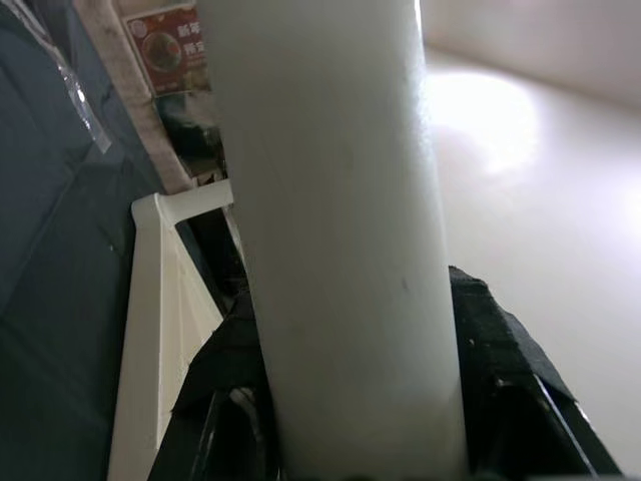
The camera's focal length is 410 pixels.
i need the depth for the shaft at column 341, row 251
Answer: 5.5 cm
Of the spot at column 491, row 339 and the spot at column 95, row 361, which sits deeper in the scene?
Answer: The spot at column 95, row 361
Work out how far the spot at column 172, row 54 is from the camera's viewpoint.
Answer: 100.3 cm
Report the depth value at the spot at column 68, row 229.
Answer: 33.9 cm
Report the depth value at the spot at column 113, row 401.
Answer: 33.6 cm
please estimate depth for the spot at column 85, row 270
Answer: 35.2 cm
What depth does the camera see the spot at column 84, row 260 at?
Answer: 35.5 cm
